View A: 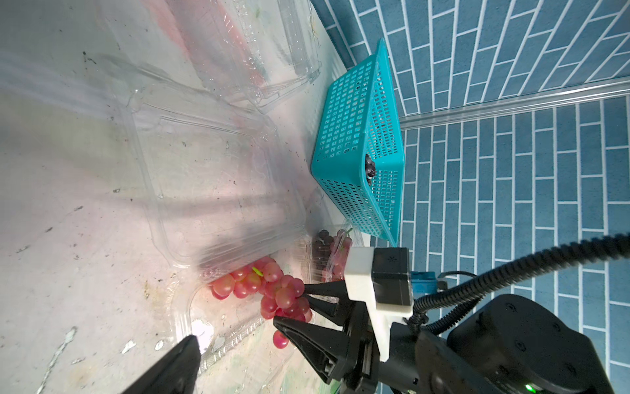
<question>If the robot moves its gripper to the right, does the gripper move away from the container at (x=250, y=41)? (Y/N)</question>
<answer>Y.</answer>
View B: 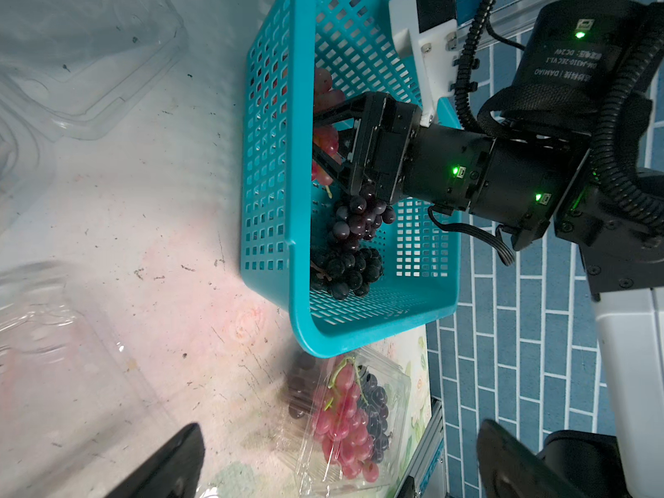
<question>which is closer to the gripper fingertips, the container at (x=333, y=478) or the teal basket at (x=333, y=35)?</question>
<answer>The container.</answer>
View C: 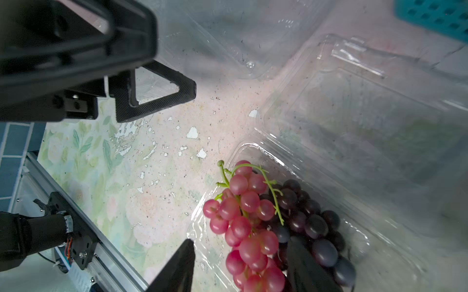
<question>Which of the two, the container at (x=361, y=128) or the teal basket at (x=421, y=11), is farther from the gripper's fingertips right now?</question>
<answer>The teal basket.</answer>
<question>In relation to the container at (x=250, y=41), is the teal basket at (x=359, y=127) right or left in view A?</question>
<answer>Right.</answer>
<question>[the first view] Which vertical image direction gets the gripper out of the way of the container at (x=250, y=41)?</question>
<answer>Down.</answer>
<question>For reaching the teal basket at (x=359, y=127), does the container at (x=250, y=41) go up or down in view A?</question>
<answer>Down.</answer>
